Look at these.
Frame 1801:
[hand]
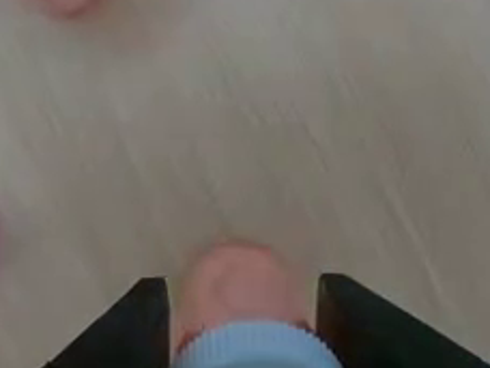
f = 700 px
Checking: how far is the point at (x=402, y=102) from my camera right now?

135 mm

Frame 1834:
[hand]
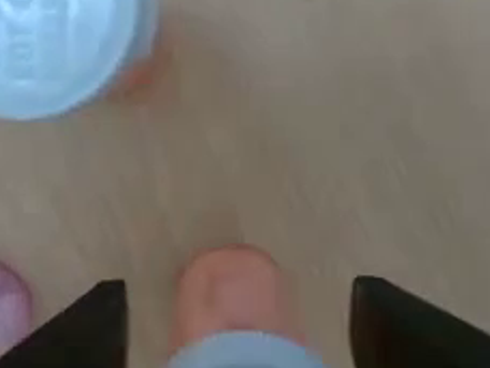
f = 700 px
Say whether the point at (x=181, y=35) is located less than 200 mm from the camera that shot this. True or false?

true

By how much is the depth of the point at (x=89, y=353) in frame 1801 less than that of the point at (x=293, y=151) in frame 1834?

55 mm

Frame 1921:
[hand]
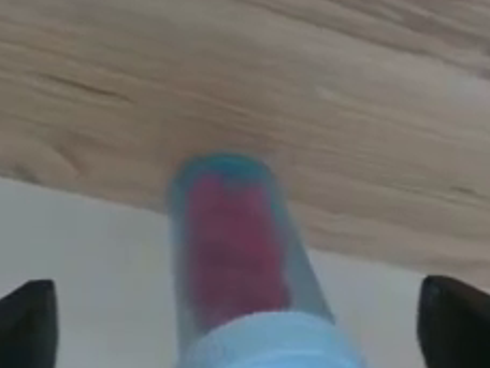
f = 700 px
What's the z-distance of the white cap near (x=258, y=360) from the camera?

81 mm

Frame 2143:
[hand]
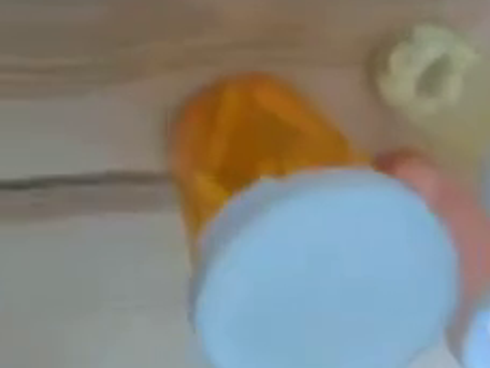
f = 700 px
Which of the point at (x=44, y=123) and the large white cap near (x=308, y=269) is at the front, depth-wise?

the large white cap near (x=308, y=269)

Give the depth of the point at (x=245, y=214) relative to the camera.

107 mm

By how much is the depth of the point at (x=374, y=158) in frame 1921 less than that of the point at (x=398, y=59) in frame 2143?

25 mm

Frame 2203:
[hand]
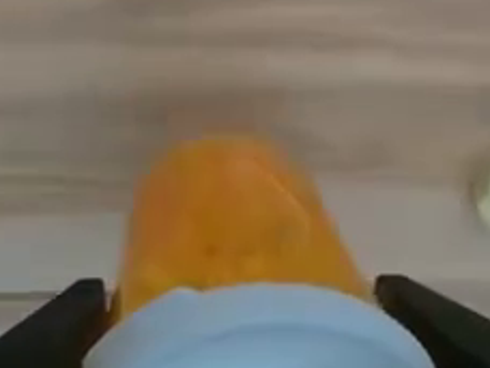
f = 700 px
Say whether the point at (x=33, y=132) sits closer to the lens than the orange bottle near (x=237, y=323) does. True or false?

false

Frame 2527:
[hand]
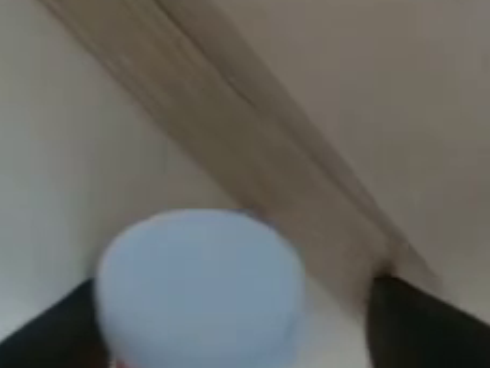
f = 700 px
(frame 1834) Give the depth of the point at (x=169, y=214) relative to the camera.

132 mm

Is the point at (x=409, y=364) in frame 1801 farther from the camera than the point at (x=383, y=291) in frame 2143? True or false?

false

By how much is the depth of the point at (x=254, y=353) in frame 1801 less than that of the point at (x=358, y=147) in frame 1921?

66 mm

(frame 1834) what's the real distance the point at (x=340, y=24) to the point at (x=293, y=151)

24 mm

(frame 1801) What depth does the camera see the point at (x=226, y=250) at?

133 mm

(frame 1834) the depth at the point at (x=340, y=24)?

128 mm

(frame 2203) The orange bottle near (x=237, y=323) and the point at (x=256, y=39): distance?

95 mm

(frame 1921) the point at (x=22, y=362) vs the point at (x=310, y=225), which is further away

the point at (x=310, y=225)

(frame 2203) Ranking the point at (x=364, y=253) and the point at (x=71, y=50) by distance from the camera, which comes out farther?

the point at (x=364, y=253)

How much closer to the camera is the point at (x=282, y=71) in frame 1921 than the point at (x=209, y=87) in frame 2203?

21 mm

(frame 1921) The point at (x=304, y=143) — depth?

139 mm

